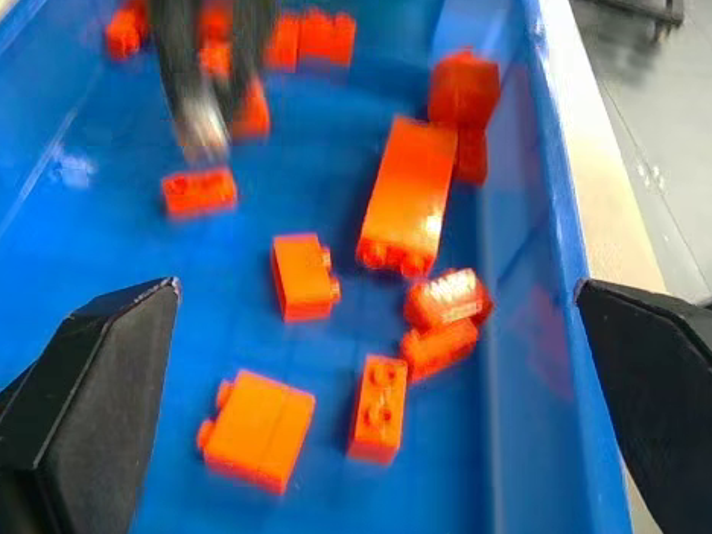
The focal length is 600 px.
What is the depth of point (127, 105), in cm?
29.3
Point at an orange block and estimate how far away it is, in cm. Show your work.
Location: (406, 207)
Endpoints: (375, 189), (444, 208)
Size in pixels = √((444 − 375)² + (208 − 189)²) = 72 px
Actual size ≈ 2.9 cm
Distance = focal length × actual size / size in pixels = 600 × 2.9 / 72 = 24.2 cm
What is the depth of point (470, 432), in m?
0.210
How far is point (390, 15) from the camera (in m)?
0.330
